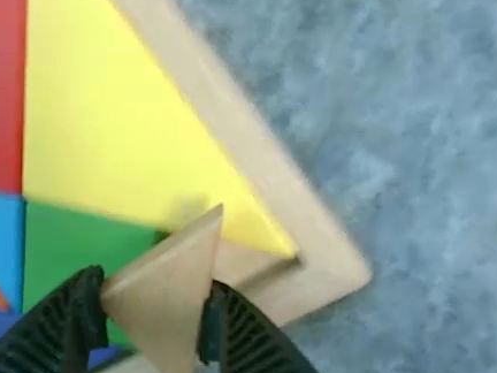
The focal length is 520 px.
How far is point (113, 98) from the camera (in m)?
0.118
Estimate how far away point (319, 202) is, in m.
0.115
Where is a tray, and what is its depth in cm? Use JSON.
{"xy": [318, 264], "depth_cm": 11.5}
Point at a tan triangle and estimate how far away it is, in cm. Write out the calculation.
Location: (165, 278)
Edges: (105, 280), (203, 300)
Span in pixels = √((203 − 105)² + (300 − 280)²) = 100 px
Actual span ≈ 2.2 cm
Distance from the camera = focal length × actual span ÷ span in pixels = 520 × 2.2 ÷ 100 = 11.4 cm
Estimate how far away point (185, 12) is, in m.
0.117
